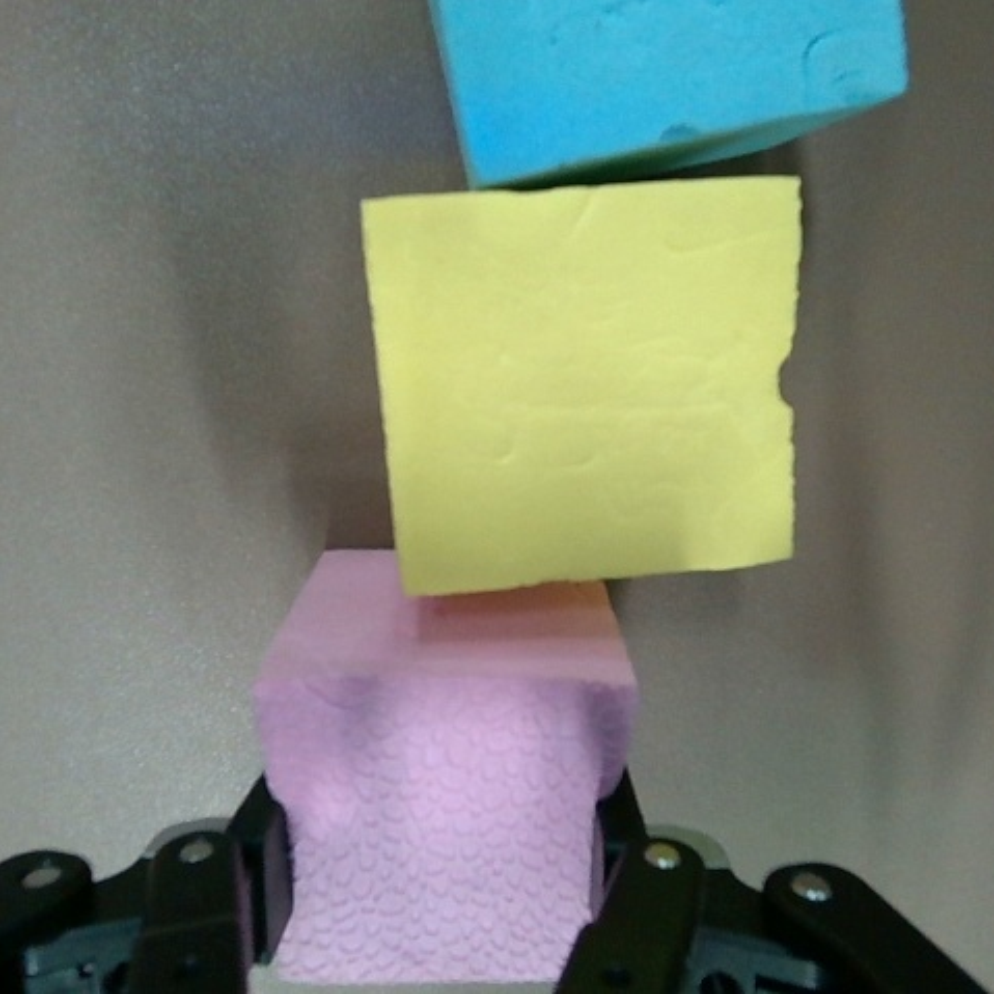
1. In OpenGL-style texture coordinates with v = 0 at the bottom of the image, which has the smaller v, the pink block located at <445, 735> or the pale yellow block located at <584, 341>?
A. the pale yellow block
B. the pink block
B.
2. In a coordinate system for this image where y increases upward, would the cyan block located at <569, 90> get a higher y value than the pale yellow block located at <584, 341>?
A. yes
B. no
A.
